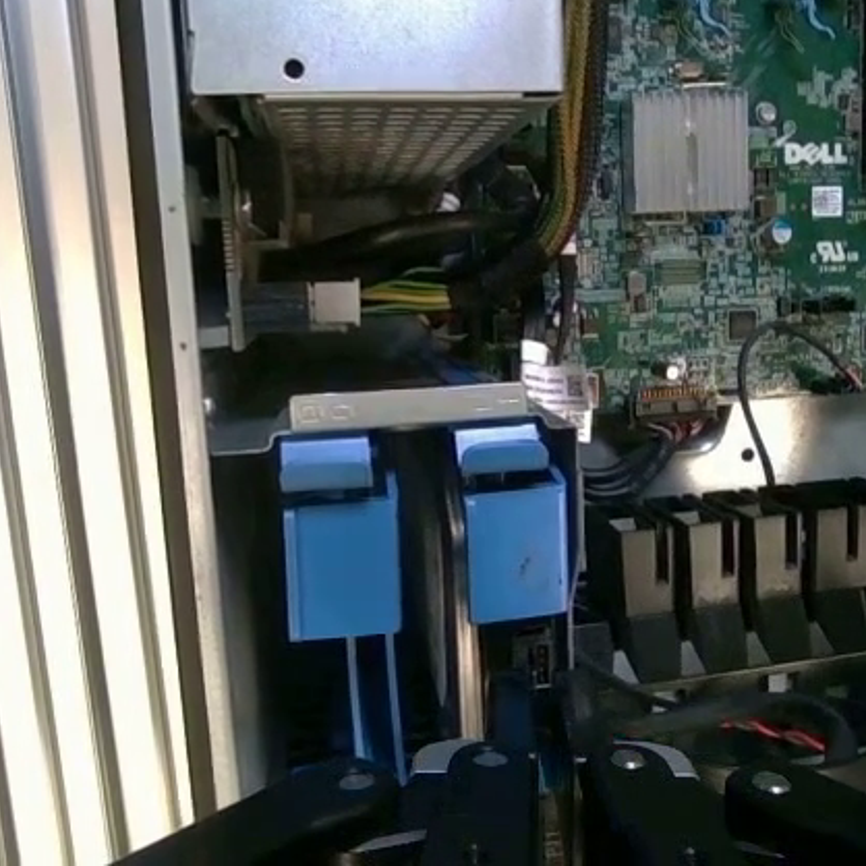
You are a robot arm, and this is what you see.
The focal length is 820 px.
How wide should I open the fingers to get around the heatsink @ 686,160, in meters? 0.045m
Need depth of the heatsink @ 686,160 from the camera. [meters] 0.283m
